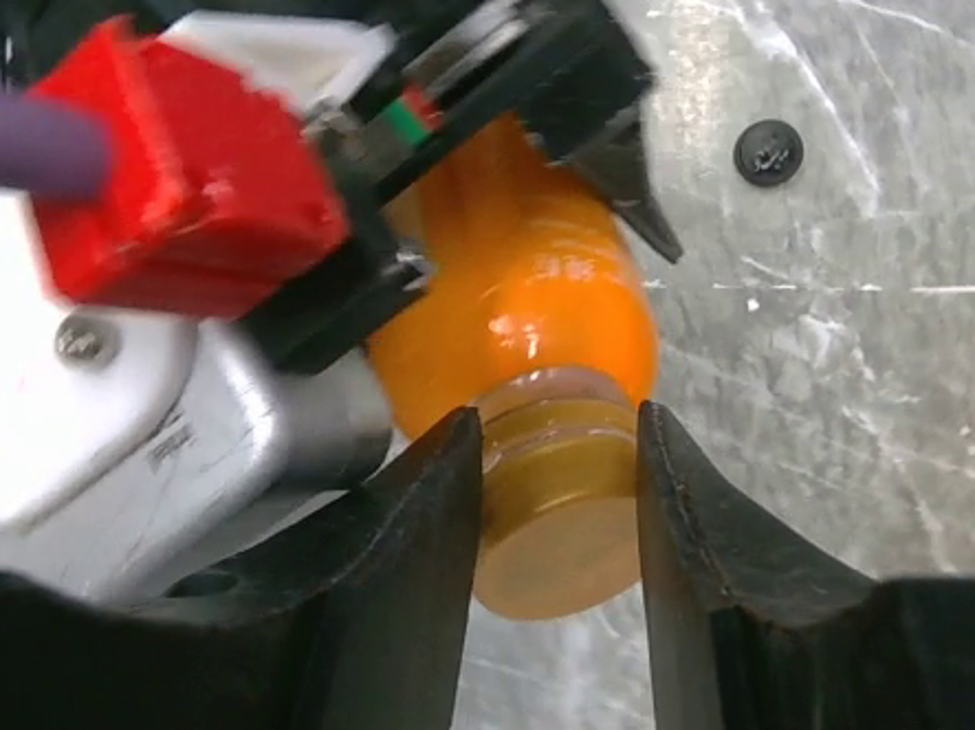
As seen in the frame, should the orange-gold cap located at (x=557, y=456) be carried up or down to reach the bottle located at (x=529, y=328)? up
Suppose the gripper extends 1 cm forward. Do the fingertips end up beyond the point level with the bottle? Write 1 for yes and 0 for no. 0
